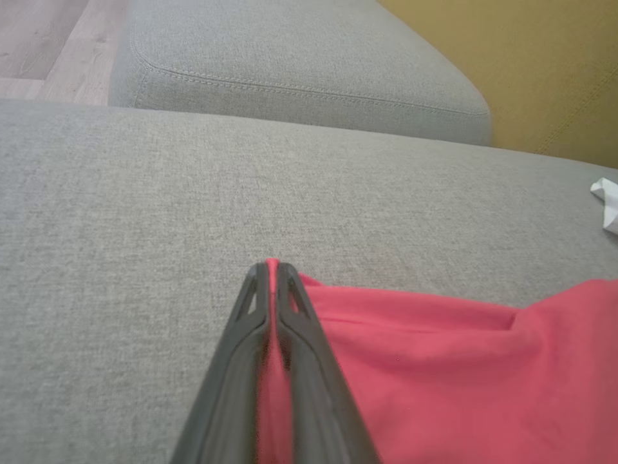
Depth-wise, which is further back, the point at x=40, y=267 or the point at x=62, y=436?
The point at x=40, y=267.
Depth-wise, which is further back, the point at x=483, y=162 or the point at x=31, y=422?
The point at x=483, y=162.
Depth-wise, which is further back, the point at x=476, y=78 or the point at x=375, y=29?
The point at x=476, y=78.
